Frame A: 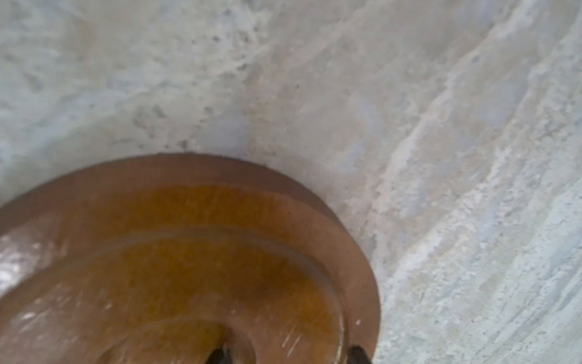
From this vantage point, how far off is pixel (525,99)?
10.0 cm.
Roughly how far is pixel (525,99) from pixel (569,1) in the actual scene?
approx 2.4 cm
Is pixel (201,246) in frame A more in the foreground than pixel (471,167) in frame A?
Yes
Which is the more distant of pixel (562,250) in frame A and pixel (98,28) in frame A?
Pixel (562,250) in frame A is more distant.
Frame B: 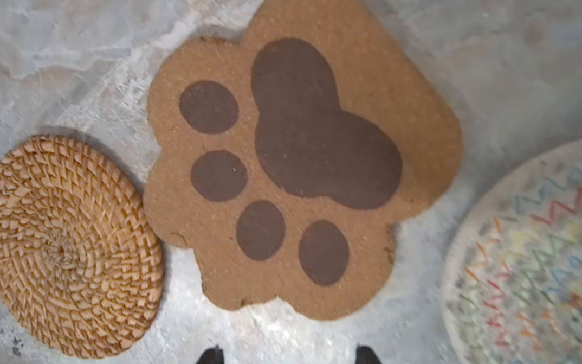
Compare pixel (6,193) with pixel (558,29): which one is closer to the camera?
Pixel (558,29), I think.
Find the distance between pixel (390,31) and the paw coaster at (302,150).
It's about 5.2 cm.
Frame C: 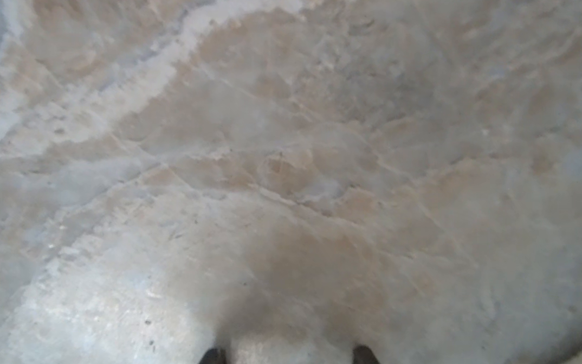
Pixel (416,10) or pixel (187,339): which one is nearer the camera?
Pixel (416,10) is nearer.
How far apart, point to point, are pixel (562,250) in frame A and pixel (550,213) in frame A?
Roughly 2.4 cm in a straight line.
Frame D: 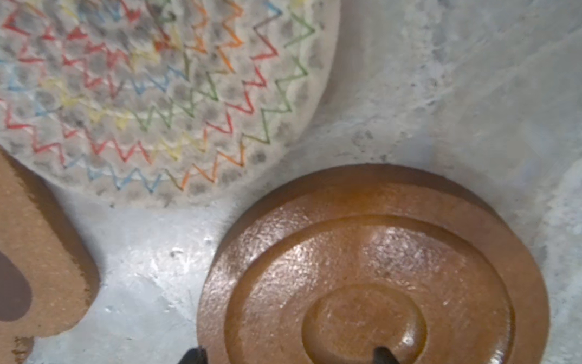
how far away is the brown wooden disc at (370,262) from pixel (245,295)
About 4.1 cm apart.
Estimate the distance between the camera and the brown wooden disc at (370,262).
11.3 cm from the camera.
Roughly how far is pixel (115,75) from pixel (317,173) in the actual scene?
Around 6.1 cm.
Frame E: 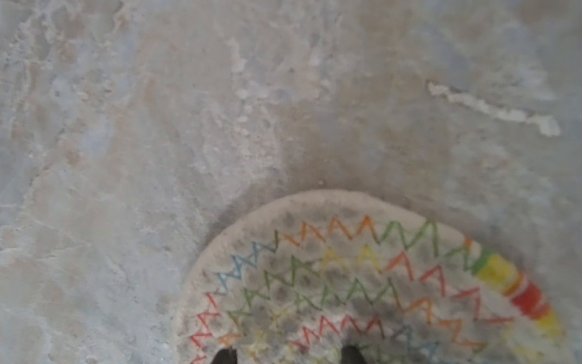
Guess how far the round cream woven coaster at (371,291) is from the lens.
Depth: 9.3 cm.
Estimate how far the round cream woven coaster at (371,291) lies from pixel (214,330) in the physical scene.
They're about 4.8 cm apart.
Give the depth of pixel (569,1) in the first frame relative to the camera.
About 8.9 cm.
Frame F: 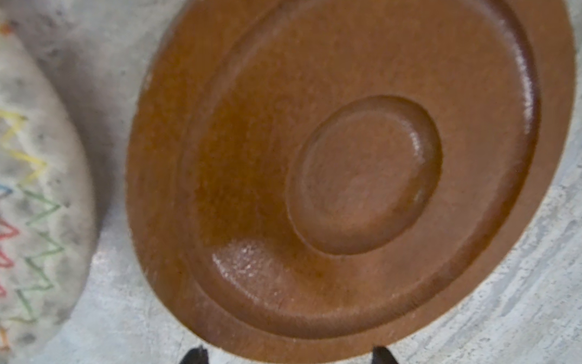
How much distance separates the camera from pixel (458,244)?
Maybe 11.3 cm.
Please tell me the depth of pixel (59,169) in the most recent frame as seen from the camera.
It's about 7.2 cm away.
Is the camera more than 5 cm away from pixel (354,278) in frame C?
Yes
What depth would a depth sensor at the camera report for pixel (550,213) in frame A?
About 12.9 cm.
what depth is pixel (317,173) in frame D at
Somewhere near 10.8 cm.
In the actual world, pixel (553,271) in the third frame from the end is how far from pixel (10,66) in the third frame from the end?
I'd say 17.1 cm.
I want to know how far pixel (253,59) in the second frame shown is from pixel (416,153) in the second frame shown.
It comes to 7.0 cm.
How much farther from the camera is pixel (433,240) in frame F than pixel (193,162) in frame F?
3.4 cm.
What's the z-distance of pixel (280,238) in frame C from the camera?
The camera is 9.2 cm from pixel (280,238) in frame C.
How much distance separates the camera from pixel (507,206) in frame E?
Maybe 8.5 cm.
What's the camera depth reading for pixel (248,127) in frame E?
Somewhere near 9.4 cm.
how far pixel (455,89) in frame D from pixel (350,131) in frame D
Looks like 3.0 cm.
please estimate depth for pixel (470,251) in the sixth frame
11.5 cm.
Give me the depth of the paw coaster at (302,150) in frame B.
14.4 cm from the camera.
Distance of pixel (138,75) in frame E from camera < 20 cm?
Yes
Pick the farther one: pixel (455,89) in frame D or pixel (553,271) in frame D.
Farther: pixel (553,271) in frame D
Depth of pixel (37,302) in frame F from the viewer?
Roughly 8.3 cm from the viewpoint.
